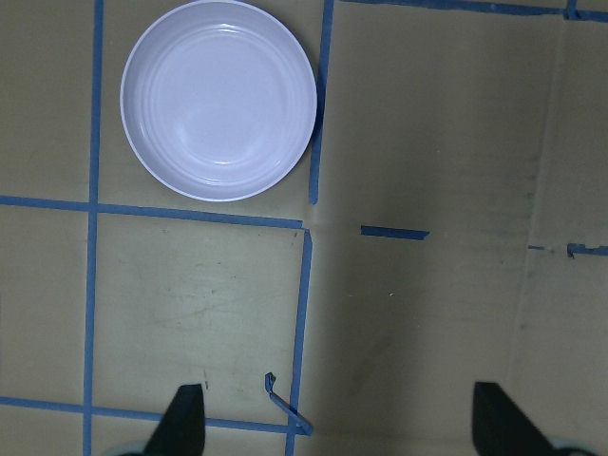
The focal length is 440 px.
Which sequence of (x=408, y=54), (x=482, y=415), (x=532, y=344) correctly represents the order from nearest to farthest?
(x=482, y=415)
(x=408, y=54)
(x=532, y=344)

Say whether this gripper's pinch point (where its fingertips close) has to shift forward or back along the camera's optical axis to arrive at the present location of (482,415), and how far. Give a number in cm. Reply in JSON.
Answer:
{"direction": "back", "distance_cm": 2.2}

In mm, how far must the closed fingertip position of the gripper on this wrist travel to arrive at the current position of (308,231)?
327

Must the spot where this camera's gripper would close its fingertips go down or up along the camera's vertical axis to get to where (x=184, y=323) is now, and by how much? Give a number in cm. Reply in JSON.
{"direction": "down", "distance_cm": 5.1}

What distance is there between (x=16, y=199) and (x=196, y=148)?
213 millimetres

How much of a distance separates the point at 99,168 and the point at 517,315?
489 mm

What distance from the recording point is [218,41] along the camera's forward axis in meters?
0.454

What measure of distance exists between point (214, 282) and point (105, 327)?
5.42 inches

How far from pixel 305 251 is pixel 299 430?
0.213m

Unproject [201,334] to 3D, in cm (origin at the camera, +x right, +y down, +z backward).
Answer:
(-12.1, 12.3, -50.1)

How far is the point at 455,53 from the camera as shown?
1.492 feet

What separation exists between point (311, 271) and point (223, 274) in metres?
0.098

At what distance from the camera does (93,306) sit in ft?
1.644

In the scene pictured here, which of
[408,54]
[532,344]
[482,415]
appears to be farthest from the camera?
[532,344]

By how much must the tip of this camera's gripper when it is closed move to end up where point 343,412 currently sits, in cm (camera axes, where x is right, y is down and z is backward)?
(2.9, 15.6, -34.8)

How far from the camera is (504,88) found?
18.03 inches

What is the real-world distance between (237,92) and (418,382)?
1.238 ft

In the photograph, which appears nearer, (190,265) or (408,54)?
(408,54)

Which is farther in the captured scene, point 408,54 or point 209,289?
point 209,289

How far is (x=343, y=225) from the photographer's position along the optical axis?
1.577 ft

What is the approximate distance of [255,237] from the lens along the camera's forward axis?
0.485 m

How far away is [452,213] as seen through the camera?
47.6 cm

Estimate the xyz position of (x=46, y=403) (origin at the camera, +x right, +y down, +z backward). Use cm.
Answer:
(-31.1, 20.9, -51.8)

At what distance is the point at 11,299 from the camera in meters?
0.503

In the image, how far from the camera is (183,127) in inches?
18.36

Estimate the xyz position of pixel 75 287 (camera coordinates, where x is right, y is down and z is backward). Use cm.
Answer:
(-26.4, 6.8, -49.9)
